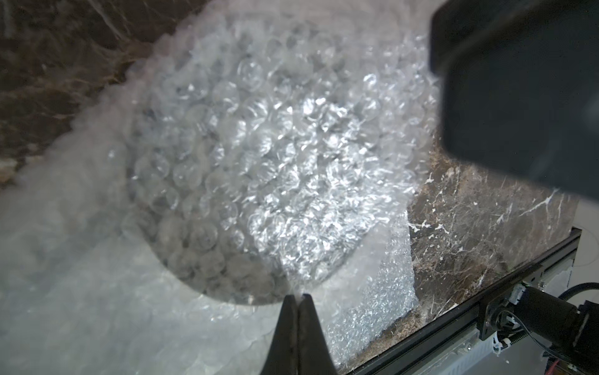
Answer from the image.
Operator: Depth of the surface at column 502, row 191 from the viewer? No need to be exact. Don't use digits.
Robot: Thirty centimetres
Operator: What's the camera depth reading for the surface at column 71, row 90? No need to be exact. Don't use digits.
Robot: Ten centimetres
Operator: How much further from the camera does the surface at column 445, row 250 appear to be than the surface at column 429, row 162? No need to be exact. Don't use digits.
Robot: Four centimetres
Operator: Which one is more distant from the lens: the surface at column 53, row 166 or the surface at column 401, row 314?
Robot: The surface at column 401, row 314
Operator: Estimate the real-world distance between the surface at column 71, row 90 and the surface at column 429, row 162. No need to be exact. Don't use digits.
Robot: Twenty-eight centimetres
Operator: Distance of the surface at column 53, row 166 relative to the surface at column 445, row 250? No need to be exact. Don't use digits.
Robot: Thirty-six centimetres
